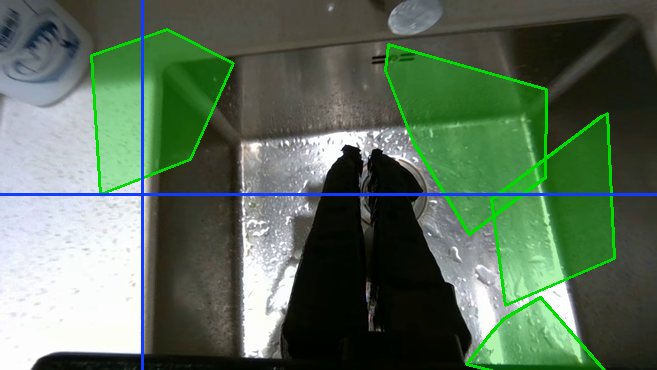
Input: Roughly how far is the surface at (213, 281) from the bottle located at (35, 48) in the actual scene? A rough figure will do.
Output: ~29 centimeters
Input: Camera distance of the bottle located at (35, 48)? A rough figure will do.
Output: ~29 centimeters
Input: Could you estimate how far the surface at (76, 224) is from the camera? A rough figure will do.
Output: ~30 centimeters
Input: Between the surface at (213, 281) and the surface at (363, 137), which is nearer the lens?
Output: the surface at (213, 281)
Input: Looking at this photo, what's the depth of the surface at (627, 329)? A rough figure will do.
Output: ~39 centimeters
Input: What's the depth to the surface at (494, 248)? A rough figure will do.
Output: ~49 centimeters
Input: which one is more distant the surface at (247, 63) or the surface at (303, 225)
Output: the surface at (303, 225)
